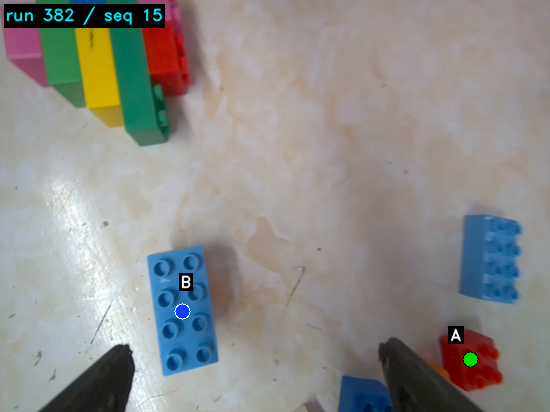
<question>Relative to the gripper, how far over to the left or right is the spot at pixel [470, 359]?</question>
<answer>15.9 centimetres right</answer>
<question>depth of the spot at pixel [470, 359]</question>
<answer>Approx. 19.6 centimetres</answer>
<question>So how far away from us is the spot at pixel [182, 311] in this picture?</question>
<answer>Approx. 14.8 centimetres</answer>
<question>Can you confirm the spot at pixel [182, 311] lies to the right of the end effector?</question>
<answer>No</answer>
